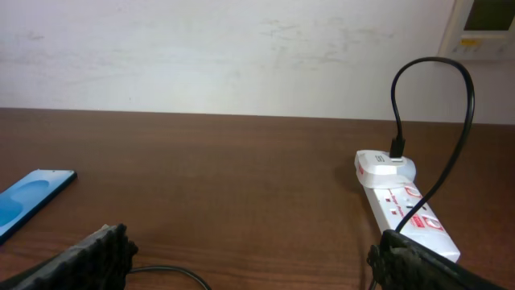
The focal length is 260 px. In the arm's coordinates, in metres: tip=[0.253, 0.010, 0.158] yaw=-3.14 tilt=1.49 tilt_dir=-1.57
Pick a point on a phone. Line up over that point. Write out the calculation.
Phone: at (30, 192)
Where the gripper would land: below the picture
Error right in the picture ≈ -0.323 m
Error up in the picture ≈ 0.220 m
Picture right, in the arm's axes = (cos(yaw), sin(yaw)) = (cos(-3.14), sin(-3.14)) = (-1.000, -0.002)
Picture up, in the arm's axes = (-sin(yaw), cos(yaw)) = (0.002, -1.000)
Move = error right × picture right + error up × picture up = -0.323 × (-1.000, -0.002) + 0.220 × (0.002, -1.000) = (0.323, -0.219) m
Target = tip + move = (0.253, 0.010) + (0.323, -0.219) = (0.576, -0.209) m
Length of the move = √(0.323² + (-0.219)²) = 0.390 m
Already lined up (within 0.02 m)? 0.390 ≥ 0.02, so no
